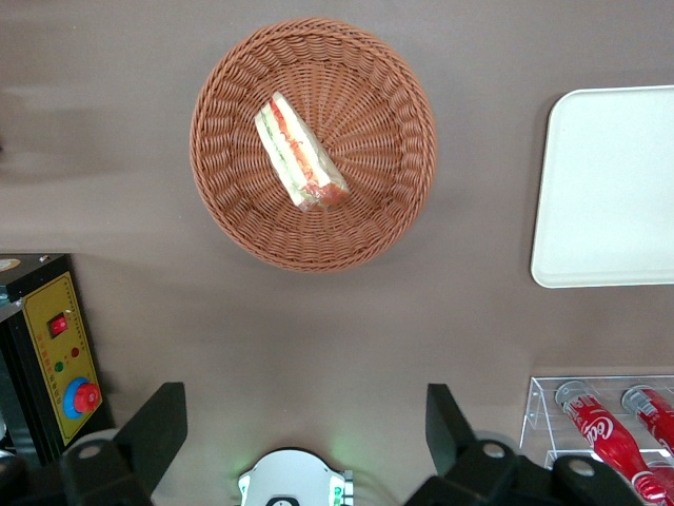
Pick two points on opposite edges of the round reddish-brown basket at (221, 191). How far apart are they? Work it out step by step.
Physical size ≈ 29.0 cm
Edge pixels: (190, 145), (436, 145)
Size in the image = 436 - 190 = 246 px
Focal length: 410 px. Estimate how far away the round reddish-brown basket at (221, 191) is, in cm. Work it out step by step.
Distance = focal length * physical size / size in the image = 410 * 29.0 / 246 = 48.3 cm
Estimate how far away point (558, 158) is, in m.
0.532
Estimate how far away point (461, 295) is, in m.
0.604
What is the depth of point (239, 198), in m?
0.540
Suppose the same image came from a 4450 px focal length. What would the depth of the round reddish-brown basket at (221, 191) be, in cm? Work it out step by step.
Distance = focal length * physical size / size in the image = 4450 * 29.0 / 246 = 524.6 cm
